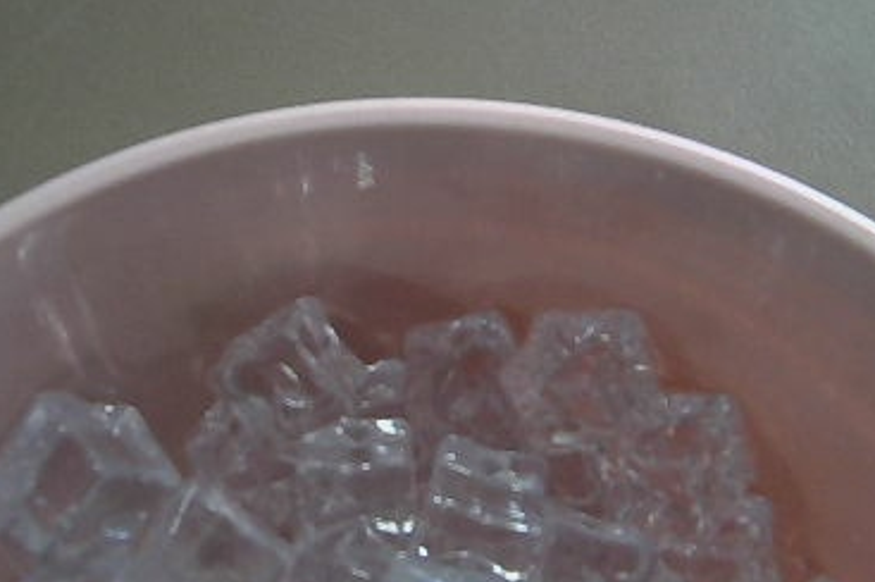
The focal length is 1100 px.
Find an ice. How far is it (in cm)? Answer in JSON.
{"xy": [79, 475], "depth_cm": 18.6}
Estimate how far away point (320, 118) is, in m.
0.13
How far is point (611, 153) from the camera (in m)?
0.13
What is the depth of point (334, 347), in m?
0.19
